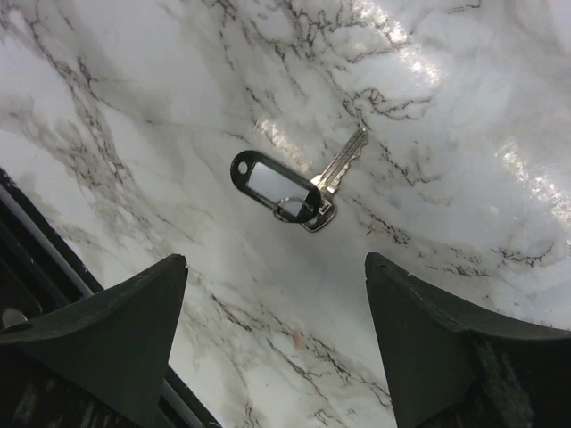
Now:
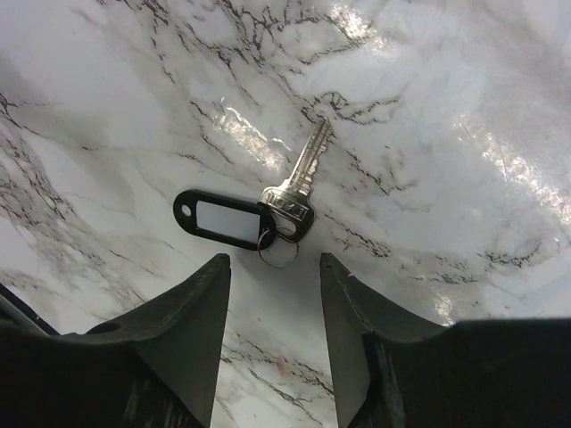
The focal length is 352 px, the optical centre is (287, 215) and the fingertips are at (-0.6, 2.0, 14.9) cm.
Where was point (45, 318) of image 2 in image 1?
[93, 272]
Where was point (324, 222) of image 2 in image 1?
[351, 207]
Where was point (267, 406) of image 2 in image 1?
[279, 376]
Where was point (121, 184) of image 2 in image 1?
[176, 156]
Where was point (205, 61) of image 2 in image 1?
[263, 53]
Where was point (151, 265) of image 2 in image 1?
[191, 231]
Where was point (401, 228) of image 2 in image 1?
[422, 218]
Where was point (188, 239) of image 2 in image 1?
[229, 209]
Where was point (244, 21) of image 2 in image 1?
[300, 21]
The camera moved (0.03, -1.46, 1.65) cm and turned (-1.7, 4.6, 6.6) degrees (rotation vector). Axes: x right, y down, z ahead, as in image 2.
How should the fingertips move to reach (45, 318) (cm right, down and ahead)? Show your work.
Same point in image 1: (93, 272)
Lens distortion: small
With the camera's turn undone = (93, 272) rotated by (1.7, -4.6, -6.6) degrees = (63, 288)
Disparity in y = 288 - 318 = -30 px
Pixels from centre = 288 - 215 = 73 px
Depth = (focal length * move down - pixels from centre * move ahead) / disparity = (352 * (-1.46) - 73 * 1.65) / (-30) = (-513.92 - 120.45) / (-30) = -634.37 / (-30) = 21.1 cm
Right of the camera: about -14.7 cm
Down from the camera: about 6.3 cm
Offset = (right, down, depth) - fingertips = (-14.7, 6.3, 21.1) - (-0.6, 2.0, 14.9) = (-14.1, 4.3, 6.2) cm
Would the fingertips close on that exact spot? no
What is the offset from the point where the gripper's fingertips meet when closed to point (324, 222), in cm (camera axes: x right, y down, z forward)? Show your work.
Same point in image 1: (351, 207)
Lens distortion: small
With the camera's turn undone = (351, 207) rotated by (1.7, -4.6, -6.6) degrees = (320, 191)
Disparity in y = 191 - 222 = -31 px
Pixels from centre = 191 - 215 = -24 px
Depth = (focal length * move down - pixels from centre * move ahead) / disparity = (352 * (-1.46) - (-24) * 1.65) / (-31) = (-513.92 - (-39.6)) / (-31) = -474.32 / (-31) = 15.3 cm
Right of the camera = (x - centre x) * depth / focal length = (324 - 287) * 15.3 / 352 = 1.6 cm
Down from the camera = (y - centre y) * depth / focal length = (222 - 215) * 15.3 / 352 = 0.3 cm
Offset = (right, down, depth) - fingertips = (1.6, 0.3, 15.3) - (-0.6, 2.0, 14.9) = (2.2, -1.7, 0.4) cm
Would the fingertips close on that exact spot? no
